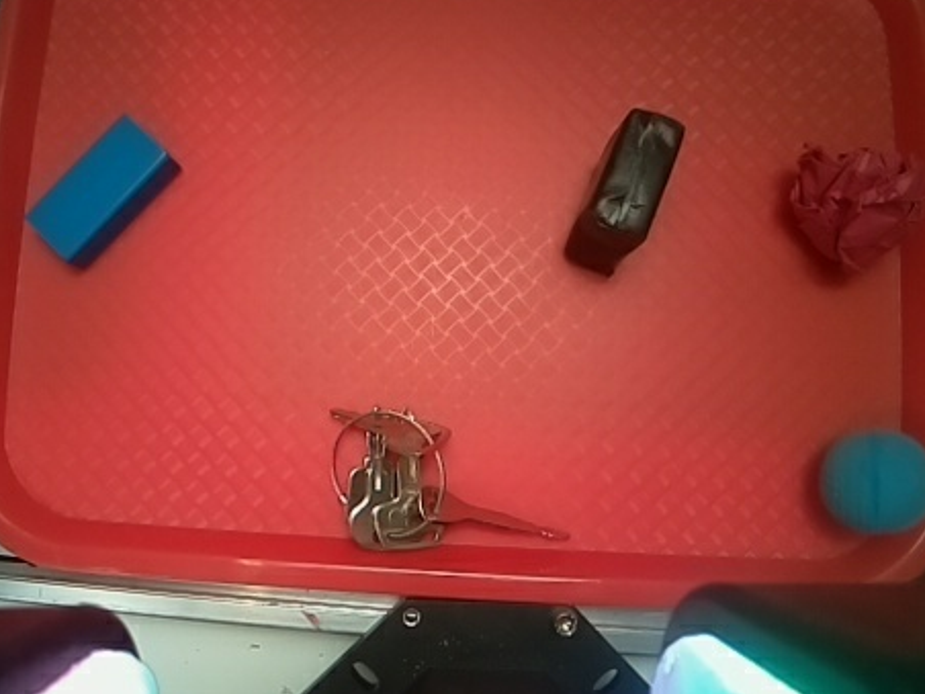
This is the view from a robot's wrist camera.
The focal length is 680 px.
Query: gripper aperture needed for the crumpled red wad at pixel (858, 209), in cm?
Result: 4.8
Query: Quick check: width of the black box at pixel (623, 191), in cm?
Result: 2.3
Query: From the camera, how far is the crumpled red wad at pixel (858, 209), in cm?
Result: 24.4
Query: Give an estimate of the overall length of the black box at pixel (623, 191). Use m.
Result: 0.062
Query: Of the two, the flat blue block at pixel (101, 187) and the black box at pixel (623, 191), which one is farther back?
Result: flat blue block
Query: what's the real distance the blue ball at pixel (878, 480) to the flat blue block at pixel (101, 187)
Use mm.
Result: 335
